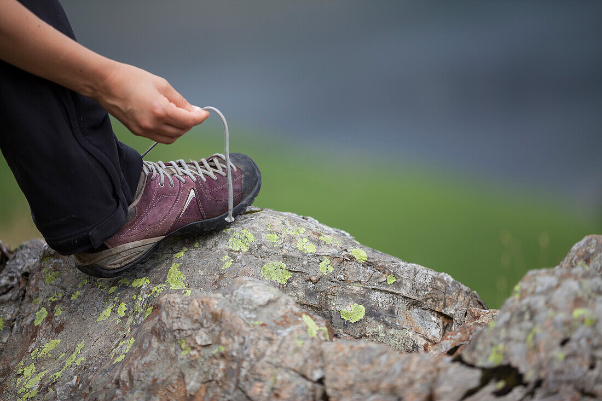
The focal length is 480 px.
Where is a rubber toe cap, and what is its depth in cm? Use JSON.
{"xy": [247, 174], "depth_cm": 72.1}
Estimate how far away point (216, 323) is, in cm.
45.9
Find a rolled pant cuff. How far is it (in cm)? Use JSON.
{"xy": [90, 234], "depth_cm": 55.9}
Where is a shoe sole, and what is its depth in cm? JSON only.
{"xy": [149, 245], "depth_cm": 62.8}
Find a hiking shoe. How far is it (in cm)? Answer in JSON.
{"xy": [174, 209], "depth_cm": 63.8}
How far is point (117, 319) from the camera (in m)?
0.601
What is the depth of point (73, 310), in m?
0.640
